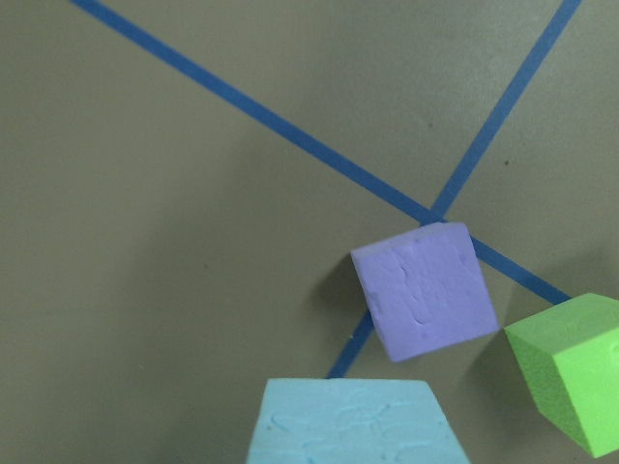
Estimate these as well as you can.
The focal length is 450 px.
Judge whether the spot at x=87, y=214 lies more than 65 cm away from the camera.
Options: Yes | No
No
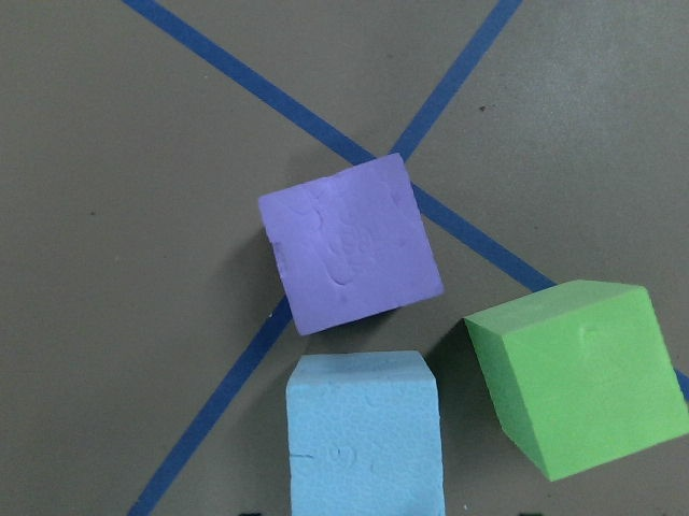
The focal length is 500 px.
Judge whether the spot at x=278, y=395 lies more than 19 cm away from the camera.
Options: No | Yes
Yes
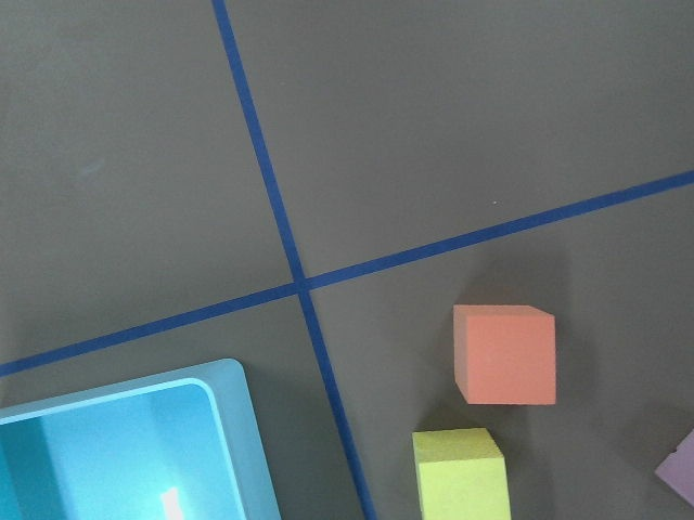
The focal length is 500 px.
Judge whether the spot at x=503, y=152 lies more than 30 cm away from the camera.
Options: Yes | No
Yes
